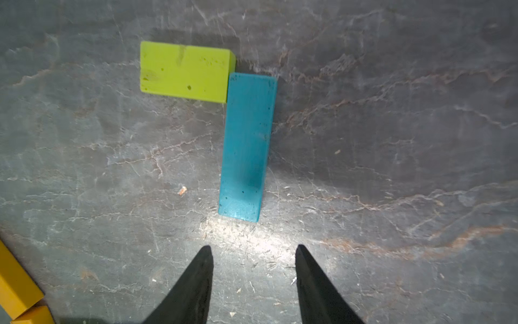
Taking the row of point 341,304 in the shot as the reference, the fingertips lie above it.
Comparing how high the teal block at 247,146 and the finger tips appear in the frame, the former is higher.
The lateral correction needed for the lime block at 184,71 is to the left.
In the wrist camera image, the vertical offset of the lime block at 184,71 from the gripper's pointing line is 8 centimetres up.
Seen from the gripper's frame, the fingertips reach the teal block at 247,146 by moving 1 centimetre left, 4 centimetres up and 5 centimetres forward.
